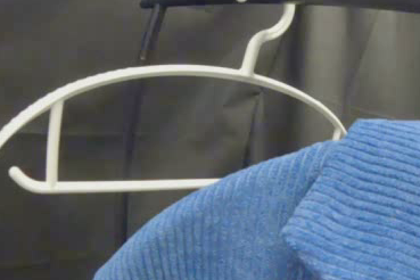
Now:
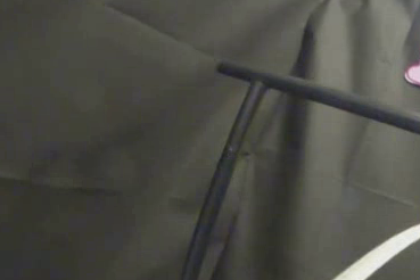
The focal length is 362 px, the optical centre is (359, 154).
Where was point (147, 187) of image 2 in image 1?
[160, 131]
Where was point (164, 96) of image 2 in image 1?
[165, 52]
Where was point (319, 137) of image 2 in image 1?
[317, 70]
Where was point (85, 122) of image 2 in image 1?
hidden
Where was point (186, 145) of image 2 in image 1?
[193, 92]
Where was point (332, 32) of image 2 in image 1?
out of view
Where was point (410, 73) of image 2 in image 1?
out of view
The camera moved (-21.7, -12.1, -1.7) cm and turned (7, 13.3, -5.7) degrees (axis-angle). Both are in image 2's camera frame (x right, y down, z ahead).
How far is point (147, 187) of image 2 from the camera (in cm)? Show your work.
Same point in image 1: (160, 131)
Lens distortion: too large to triangulate
Depth ~ 74.3 cm
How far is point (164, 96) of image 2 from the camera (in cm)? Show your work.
Same point in image 1: (165, 52)
Lens distortion: too large to triangulate
Depth ~ 75.3 cm
